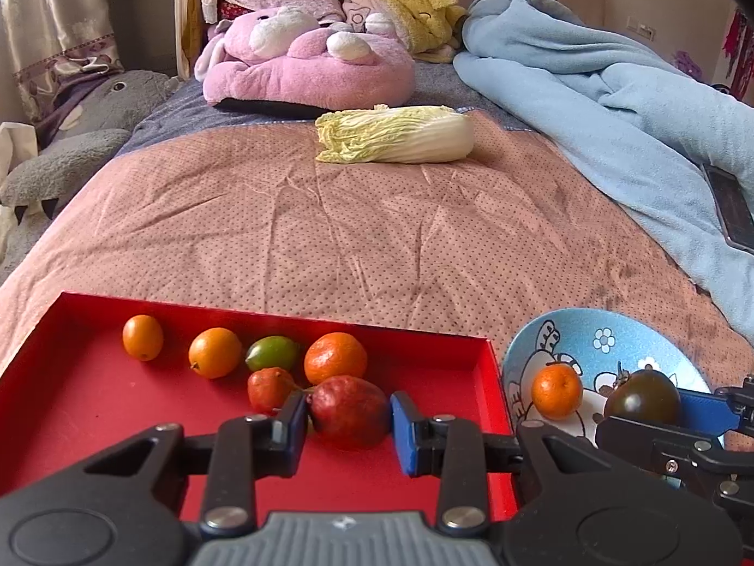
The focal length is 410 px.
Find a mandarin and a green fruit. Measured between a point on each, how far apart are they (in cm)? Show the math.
Mandarin: at (335, 357), depth ≈ 24.6 cm
Green fruit: at (271, 353), depth ≈ 25.6 cm
Gap across the image ≈ 4.1 cm
Depth gap = 25.6 - 24.6 = 1.0 cm
Distance = √(gap across the image² + depth gap²) = √(4.1² + 1.0²) = 4.2 cm
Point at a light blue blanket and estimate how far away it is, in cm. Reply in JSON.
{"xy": [614, 119], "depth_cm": 46.0}
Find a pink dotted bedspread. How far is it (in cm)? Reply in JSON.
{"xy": [341, 228], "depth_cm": 39.9}
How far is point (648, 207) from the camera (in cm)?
40.7
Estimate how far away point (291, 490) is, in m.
0.213
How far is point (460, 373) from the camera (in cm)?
28.4
